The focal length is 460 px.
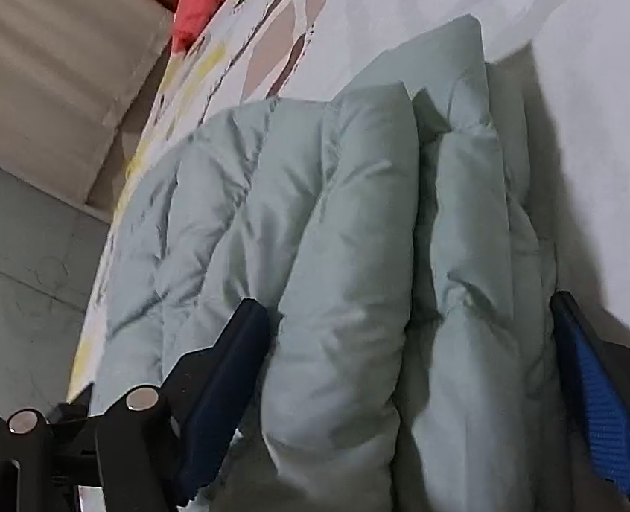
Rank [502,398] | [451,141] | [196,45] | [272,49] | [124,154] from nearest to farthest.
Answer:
[502,398] < [451,141] < [272,49] < [196,45] < [124,154]

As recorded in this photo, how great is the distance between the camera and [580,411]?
0.079 metres

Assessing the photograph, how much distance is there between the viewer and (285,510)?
0.085 meters

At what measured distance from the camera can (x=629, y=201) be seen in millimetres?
92

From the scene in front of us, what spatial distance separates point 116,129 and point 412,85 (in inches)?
90.46

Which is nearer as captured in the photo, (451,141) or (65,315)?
(451,141)

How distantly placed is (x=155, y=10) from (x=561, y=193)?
187.3 centimetres

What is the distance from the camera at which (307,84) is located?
0.296 m

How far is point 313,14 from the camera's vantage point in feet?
1.157

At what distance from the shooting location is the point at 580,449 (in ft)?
0.275

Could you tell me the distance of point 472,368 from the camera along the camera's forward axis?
0.084m

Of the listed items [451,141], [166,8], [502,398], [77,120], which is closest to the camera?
[502,398]

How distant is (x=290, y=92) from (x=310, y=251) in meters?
0.233

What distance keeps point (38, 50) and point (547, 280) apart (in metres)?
2.225

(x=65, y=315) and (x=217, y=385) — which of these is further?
(x=65, y=315)

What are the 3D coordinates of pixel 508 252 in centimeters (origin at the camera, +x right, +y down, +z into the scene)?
(4.3, 0.0, 9.5)

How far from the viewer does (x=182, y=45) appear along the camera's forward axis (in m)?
1.295

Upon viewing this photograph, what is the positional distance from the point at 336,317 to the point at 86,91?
2145 millimetres

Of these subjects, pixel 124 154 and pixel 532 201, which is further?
pixel 124 154

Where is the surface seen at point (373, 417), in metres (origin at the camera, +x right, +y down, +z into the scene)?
(0.011, 0.034, 0.092)

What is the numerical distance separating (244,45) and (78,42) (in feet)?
5.359

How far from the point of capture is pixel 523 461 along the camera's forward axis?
7.6 centimetres

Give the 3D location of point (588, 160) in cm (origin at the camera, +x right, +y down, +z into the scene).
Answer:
(7.3, -2.4, 10.5)
